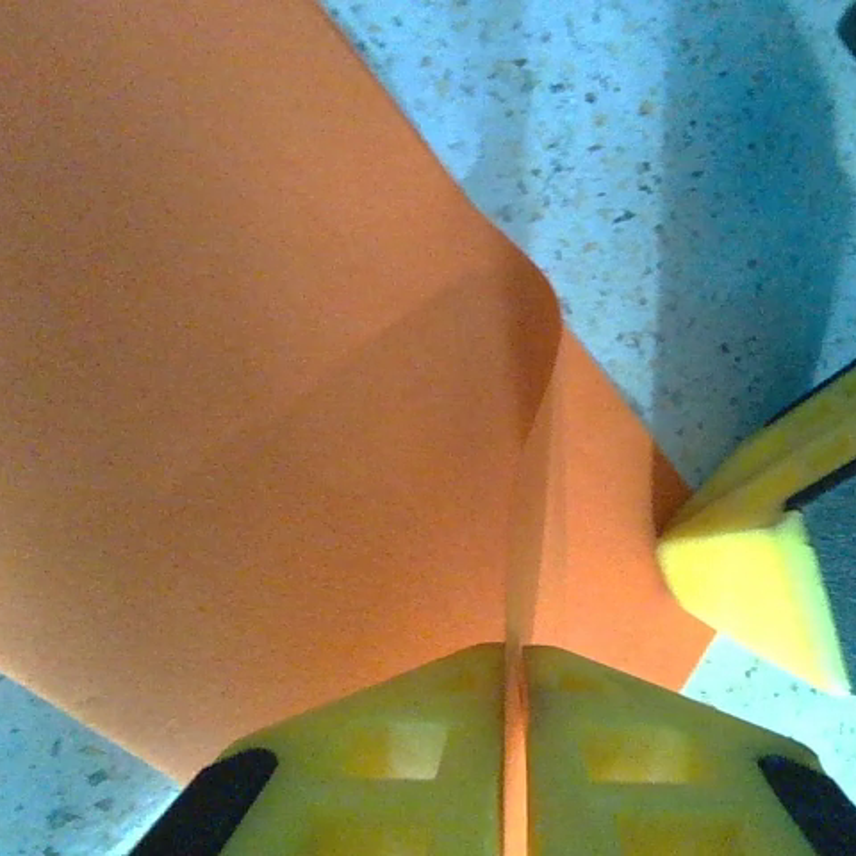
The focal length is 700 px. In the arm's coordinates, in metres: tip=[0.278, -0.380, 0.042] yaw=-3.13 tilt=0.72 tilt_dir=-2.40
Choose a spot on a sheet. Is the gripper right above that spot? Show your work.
Sheet: pixel (205, 412)
Where the gripper would land: (425, 628)
Gap right in the picture ≈ -0.035 m
Gap up in the picture ≈ 0.036 m
Picture right, in the arm's axes = (cos(yaw), sin(yaw)) = (cos(-3.13), sin(-3.13)) = (-1.000, -0.012)
Picture up, in the arm's axes = (-sin(yaw), cos(yaw)) = (0.012, -1.000)
Move = gap right × picture right + gap up × picture up = -0.035 × (-1.000, -0.012) + 0.036 × (0.012, -1.000) = (0.035, -0.036) m
Goal = tip + move = (0.278, -0.380) + (0.035, -0.036) = (0.313, -0.416) m
Length of the move = √(0.035² + (-0.036)²) = 0.050 m
Lined up (within 0.02 m)? 0.050 ≥ 0.02, so no
